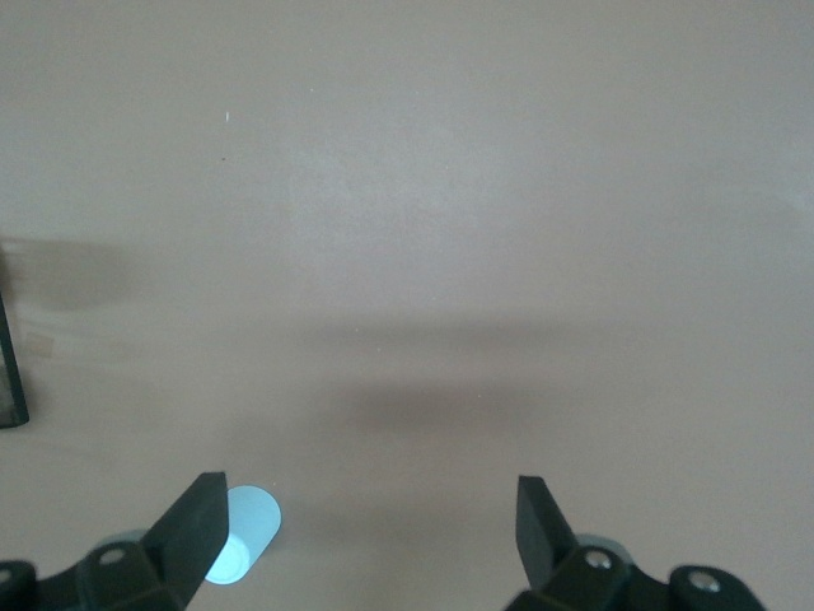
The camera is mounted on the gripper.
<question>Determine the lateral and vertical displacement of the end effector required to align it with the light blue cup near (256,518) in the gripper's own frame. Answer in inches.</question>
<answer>Shift 6in left and 8in down.</answer>
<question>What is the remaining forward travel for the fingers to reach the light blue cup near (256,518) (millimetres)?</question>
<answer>Something like 343mm.</answer>
